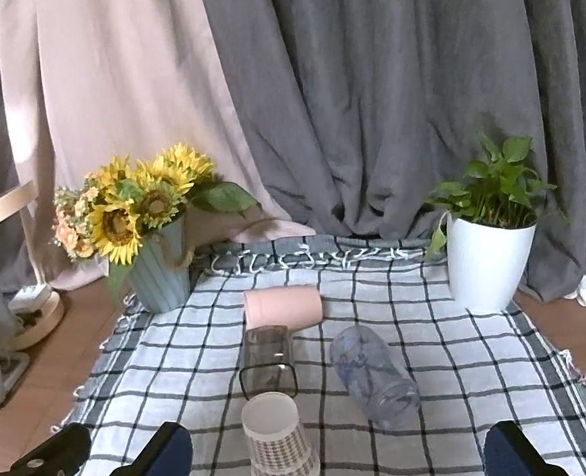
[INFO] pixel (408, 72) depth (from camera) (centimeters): 54.5
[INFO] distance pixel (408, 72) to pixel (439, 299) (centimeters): 37.1
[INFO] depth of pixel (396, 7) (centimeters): 50.0
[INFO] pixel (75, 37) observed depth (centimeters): 57.8
